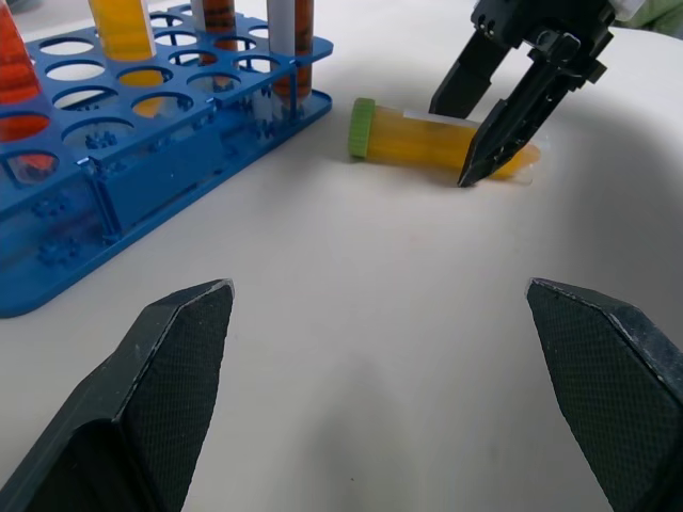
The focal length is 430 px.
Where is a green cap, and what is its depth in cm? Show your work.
Pixel: (364, 107)
Edge pixels: (355, 155), (365, 98)
Size in the image = √((365 - 355)² + (155 - 98)²) = 58 px
Real size ≈ 3.5 cm
Depth = focal length × real size / size in the image = 430 × 3.5 / 58 = 25.9 cm
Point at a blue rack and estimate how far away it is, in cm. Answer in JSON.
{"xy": [96, 180], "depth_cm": 16.7}
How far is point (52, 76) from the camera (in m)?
0.25
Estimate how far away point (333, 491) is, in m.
0.12
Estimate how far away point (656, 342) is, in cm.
6.7
